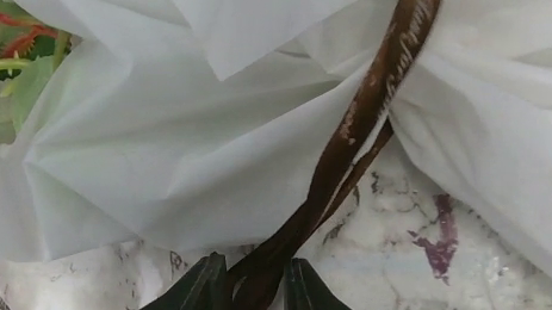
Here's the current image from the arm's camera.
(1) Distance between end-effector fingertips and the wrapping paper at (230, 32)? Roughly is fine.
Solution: 0.08 metres.
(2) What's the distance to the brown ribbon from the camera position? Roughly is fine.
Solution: 0.15 metres.
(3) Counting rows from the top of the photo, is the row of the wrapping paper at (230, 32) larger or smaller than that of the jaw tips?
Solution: Smaller.
